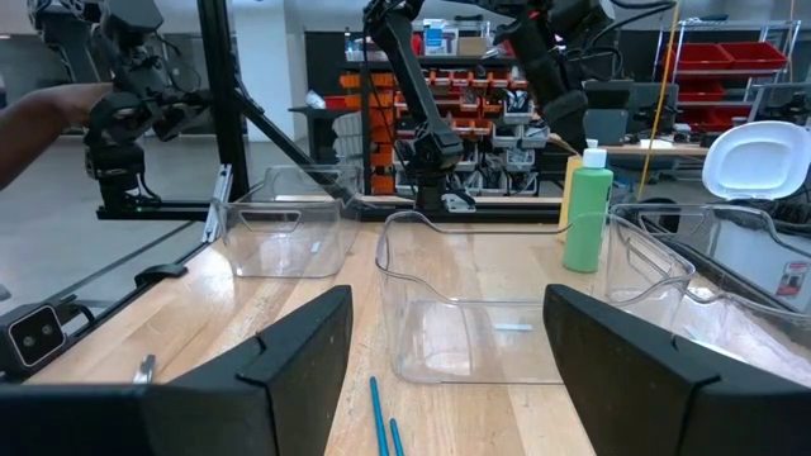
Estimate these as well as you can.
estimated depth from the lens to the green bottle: 0.518 m
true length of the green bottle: 0.166 m
